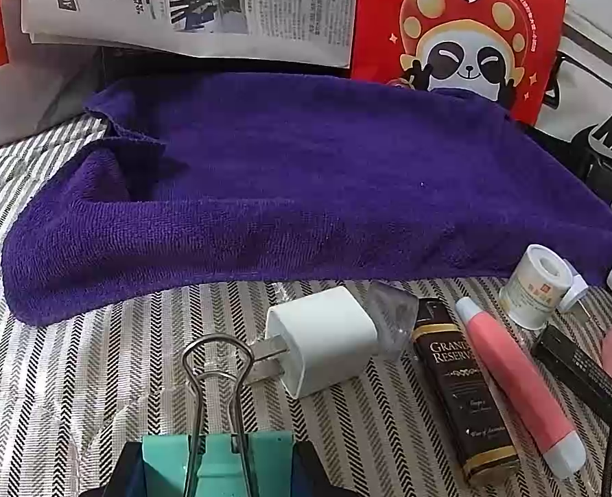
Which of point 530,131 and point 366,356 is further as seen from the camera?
point 530,131

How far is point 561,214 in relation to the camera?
0.29 meters

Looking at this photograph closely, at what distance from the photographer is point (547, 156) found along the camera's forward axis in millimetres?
310

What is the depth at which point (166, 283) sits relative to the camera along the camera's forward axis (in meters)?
0.16

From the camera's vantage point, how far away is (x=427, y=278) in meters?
0.20

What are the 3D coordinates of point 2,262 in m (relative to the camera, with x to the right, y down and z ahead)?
(-0.119, 0.000, 0.137)

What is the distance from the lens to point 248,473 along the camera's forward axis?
9.9cm

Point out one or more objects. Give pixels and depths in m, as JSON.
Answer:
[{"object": "white charger plug", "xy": [324, 342], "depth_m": 0.127}, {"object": "teal binder clip", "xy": [217, 479], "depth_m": 0.098}]

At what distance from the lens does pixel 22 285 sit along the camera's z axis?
5.40 inches

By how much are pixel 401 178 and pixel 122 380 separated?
0.21 meters

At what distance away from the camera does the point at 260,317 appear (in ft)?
0.53

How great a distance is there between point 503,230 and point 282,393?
0.13m

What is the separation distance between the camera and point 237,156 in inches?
10.31

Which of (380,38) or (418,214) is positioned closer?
(418,214)

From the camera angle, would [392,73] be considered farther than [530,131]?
No

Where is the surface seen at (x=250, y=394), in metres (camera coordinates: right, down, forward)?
(-0.018, 0.049, 0.134)

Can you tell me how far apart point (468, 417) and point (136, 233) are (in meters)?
0.13

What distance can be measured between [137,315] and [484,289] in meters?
0.17
